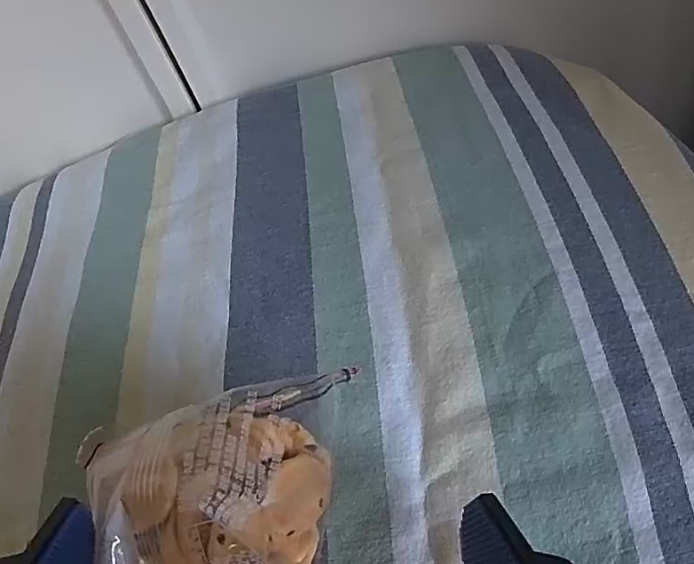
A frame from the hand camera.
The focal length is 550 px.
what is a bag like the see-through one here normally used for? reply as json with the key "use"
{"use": "holding and storing things"}

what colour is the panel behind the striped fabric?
white or light grey

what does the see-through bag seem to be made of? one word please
plastic

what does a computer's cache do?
it keeps recently or often used data close by so it can be fetched faster.

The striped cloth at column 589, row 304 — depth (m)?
roughly 0.161 m

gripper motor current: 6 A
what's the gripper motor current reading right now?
6 A

